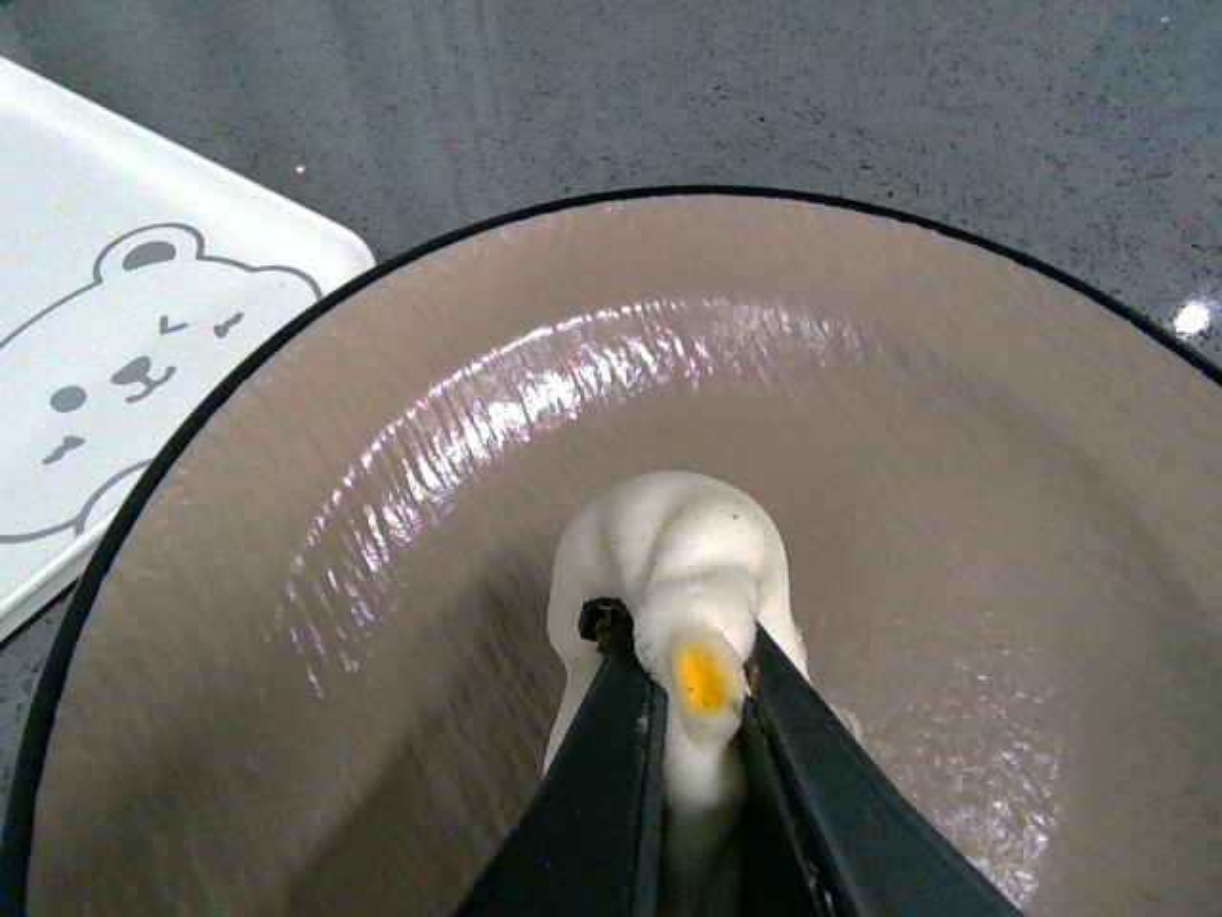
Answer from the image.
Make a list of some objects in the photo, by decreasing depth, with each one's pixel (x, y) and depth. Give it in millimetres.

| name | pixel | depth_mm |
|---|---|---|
| white bear tray | [138, 270] | 254 |
| brown plate | [308, 665] | 135 |

